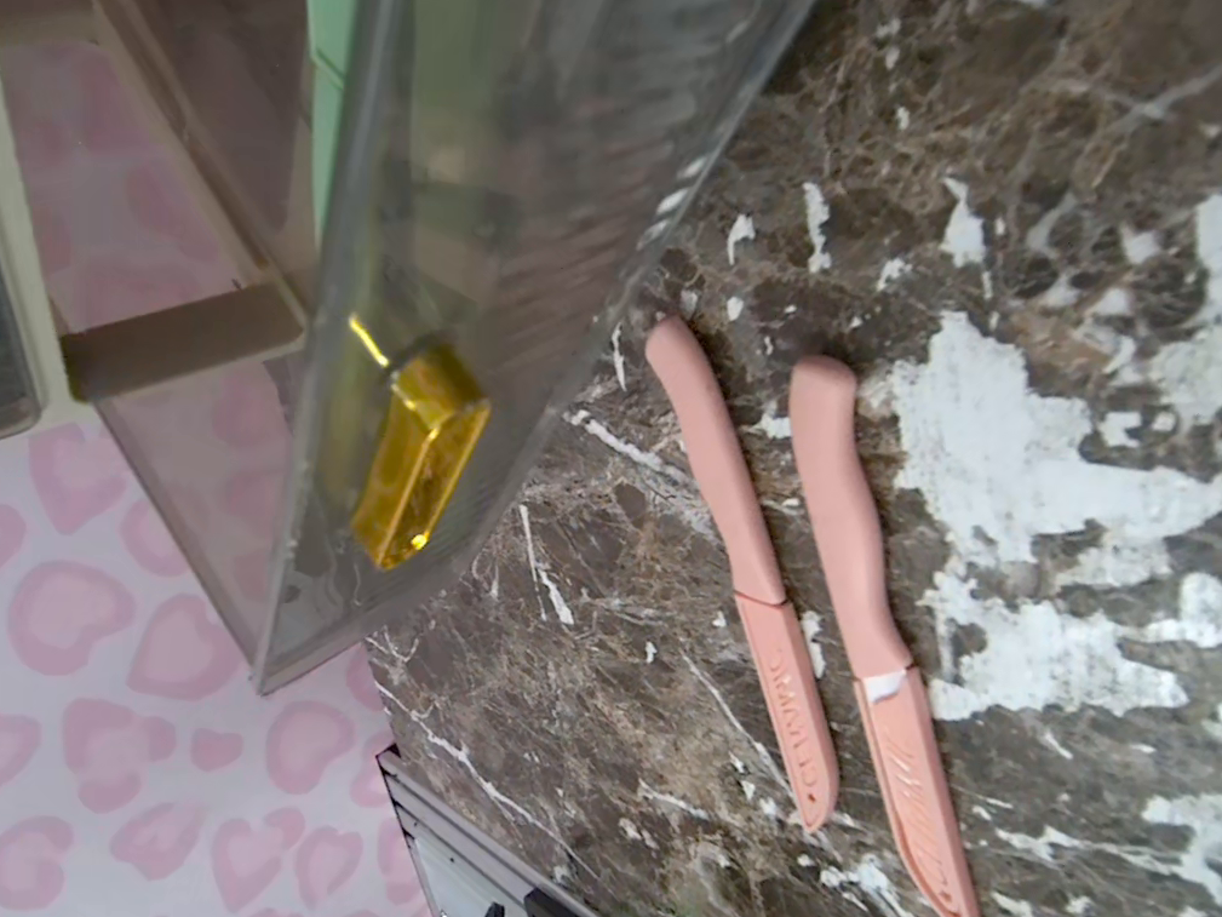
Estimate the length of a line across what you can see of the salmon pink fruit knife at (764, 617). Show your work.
Physical span ≈ 16.1 cm
Edges: (665, 317), (829, 811)
Span in pixels = sqrt((829 - 665)^2 + (811 - 317)^2) = 521 px
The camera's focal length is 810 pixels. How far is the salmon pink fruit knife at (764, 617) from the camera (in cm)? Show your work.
Distance from the camera = focal length * physical span / span in pixels = 810 * 16.1 / 521 = 25.0 cm
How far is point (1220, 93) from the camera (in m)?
0.14
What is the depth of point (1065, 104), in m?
0.16
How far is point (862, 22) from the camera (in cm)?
17.9
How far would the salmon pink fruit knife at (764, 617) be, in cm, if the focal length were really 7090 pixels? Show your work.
Distance from the camera = focal length * physical span / span in pixels = 7090 * 16.1 / 521 = 219.1 cm
